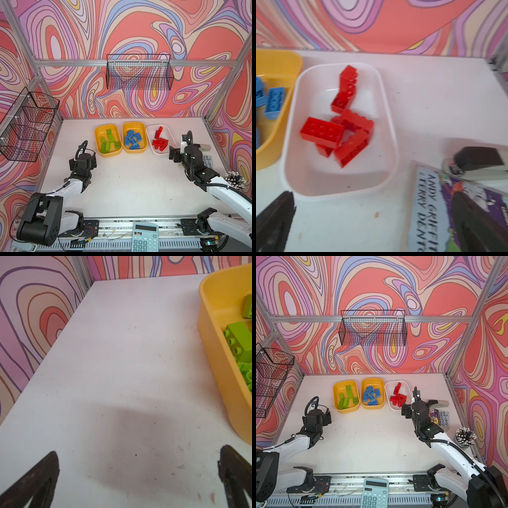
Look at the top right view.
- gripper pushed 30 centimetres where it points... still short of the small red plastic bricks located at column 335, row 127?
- no
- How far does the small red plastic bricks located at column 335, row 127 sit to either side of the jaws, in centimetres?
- 5.4 centimetres left
